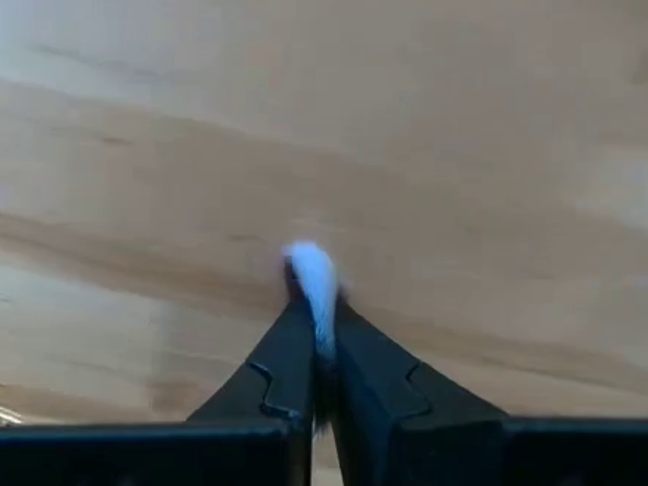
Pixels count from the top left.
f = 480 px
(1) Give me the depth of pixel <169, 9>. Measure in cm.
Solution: About 9.2 cm.
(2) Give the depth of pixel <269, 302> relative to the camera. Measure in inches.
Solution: Looks like 4.6 in.
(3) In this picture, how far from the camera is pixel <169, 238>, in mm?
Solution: It's 109 mm away.
